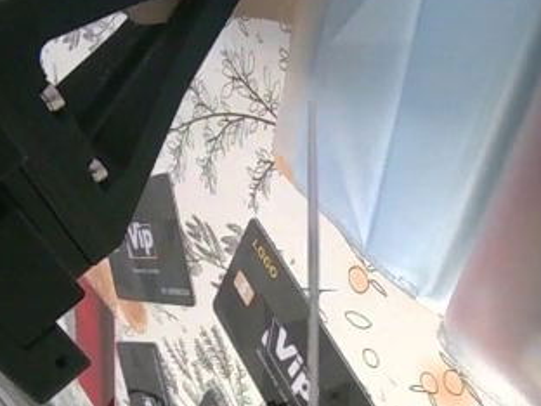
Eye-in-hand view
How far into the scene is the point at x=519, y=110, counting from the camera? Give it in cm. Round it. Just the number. 14
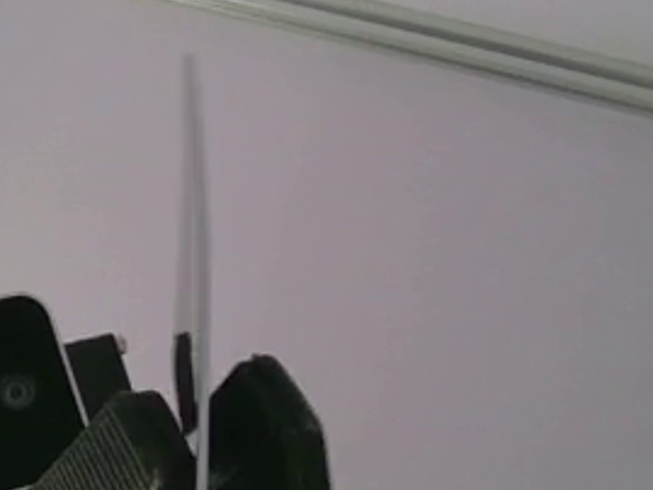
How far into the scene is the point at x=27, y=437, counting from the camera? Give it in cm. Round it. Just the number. 21
